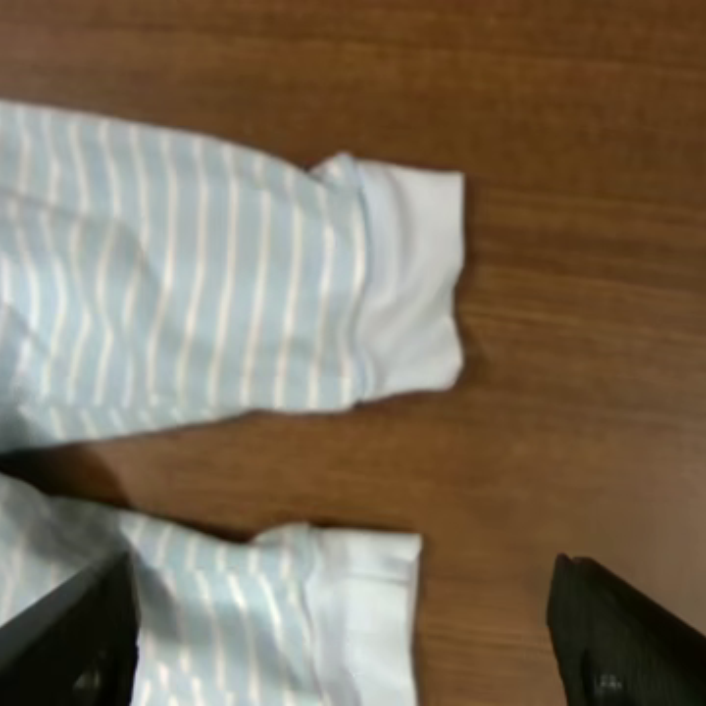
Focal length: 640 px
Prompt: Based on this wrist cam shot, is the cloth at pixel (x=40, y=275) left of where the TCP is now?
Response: Yes

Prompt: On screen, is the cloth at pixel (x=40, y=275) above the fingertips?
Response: Yes.

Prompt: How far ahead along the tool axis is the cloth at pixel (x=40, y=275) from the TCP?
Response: 12.5 centimetres along the approach axis.

